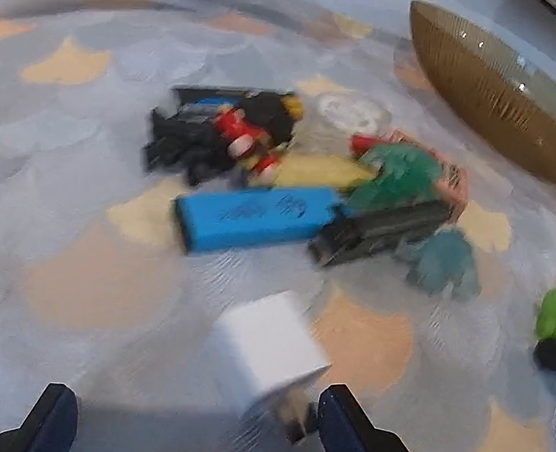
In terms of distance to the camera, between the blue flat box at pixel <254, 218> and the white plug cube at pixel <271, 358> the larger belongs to the blue flat box.
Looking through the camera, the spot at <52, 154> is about 17.7 cm away.
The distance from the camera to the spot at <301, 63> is 31.8 cm.
